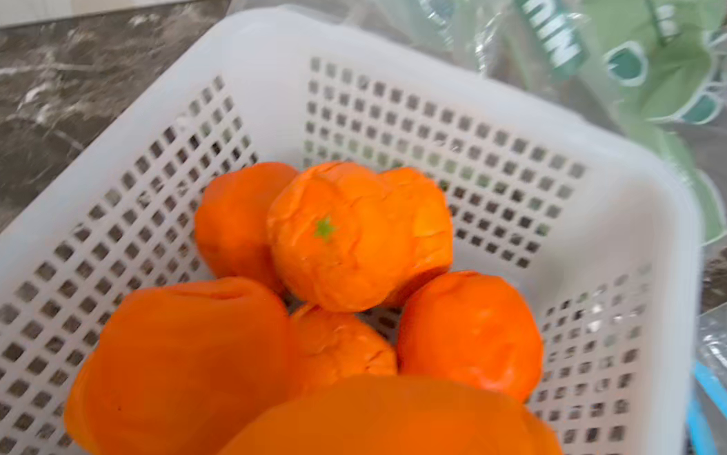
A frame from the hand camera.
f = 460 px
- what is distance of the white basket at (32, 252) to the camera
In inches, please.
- 7.4 in
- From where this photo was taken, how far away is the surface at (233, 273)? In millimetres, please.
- 238 mm
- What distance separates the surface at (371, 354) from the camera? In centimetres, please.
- 21.5 cm
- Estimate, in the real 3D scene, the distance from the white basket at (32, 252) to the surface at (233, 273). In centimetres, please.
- 8.6 cm
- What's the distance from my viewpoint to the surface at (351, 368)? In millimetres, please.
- 208 mm
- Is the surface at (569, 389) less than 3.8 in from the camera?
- nope
